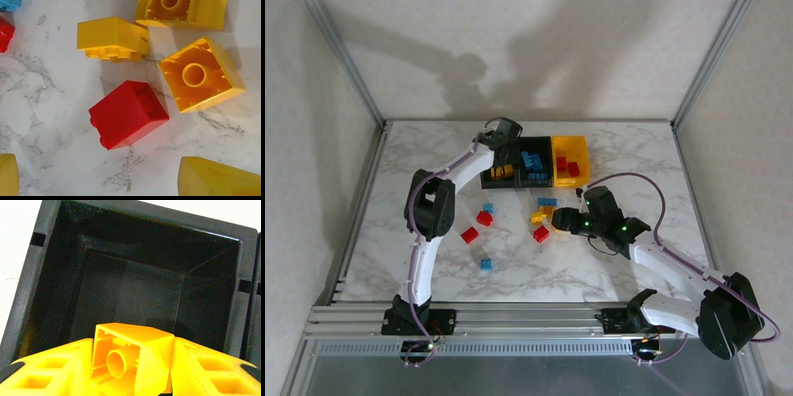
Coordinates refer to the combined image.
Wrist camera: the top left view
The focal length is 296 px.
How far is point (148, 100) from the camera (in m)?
0.198
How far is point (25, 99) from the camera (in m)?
0.295
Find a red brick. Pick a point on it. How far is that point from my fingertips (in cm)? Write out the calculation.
Where the fingertips would meet: pixel (98, 170), depth ~ 9.3 cm
Red brick: pixel (128, 114), depth ~ 19.1 cm
Forward = object depth - fingertip depth = 19.1 - 9.3 = 9.8 cm
Right of the fingertips ~ 2.0 cm
Down from the fingertips ~ 0.1 cm
Straight-line distance = sqrt(forward**2 + right**2 + down**2) = sqrt(9.8**2 + 2.0**2 + 0.1**2) = 10.0 cm
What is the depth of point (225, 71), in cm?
15.1
